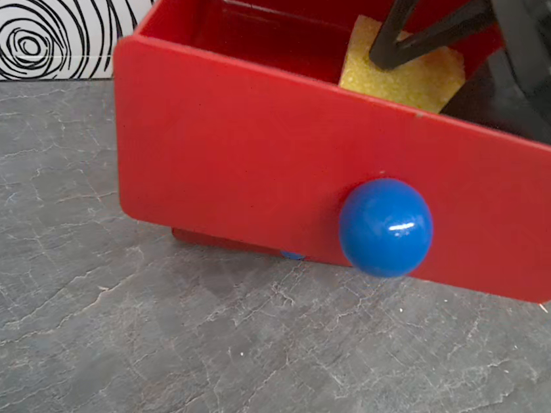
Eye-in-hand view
Operator: hey which is further back, point x=379, y=183 or point x=119, y=409
Robot: Point x=119, y=409.
Operator: Is point x=251, y=366 nearer to the camera than point x=93, y=53, or the other way round?
Robot: Point x=251, y=366.
Operator: How far from the camera would you say point x=353, y=179 is, in m?
Robot: 0.152 meters.
Operator: Judging from the image, how far is point x=119, y=409 from point x=251, y=366, in m?
Robot: 0.084 meters.
